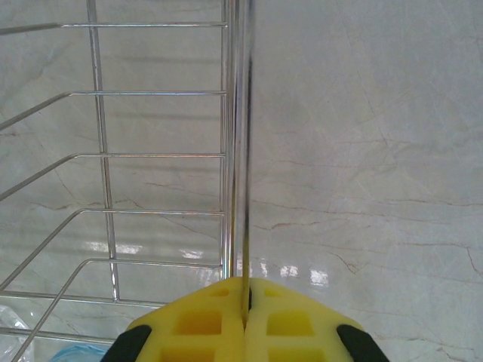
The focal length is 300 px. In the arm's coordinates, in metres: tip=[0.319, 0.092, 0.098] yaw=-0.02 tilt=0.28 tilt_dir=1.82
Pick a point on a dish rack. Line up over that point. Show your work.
Dish rack: at (234, 26)
Spot straight below the gripper: (252, 213)
Gap right in the image ≈ -0.009 m
Gap up in the image ≈ 0.103 m
Image right, in the arm's axes = (cos(yaw), sin(yaw)) = (cos(-0.02), sin(-0.02)) = (1.000, -0.020)
Image up, in the arm's axes = (-sin(yaw), cos(yaw)) = (0.020, 1.000)
Move = gap right × image right + gap up × image up = -0.009 × (1.000, -0.020) + 0.103 × (0.020, 1.000) = (-0.007, 0.103) m
Goal = tip + move = (0.319, 0.092) + (-0.007, 0.103) = (0.312, 0.195) m
Distance to move = √((-0.007)² + 0.103²) = 0.103 m
Lined up before moving (within 0.02 m)? 0.103 ≥ 0.02, so no
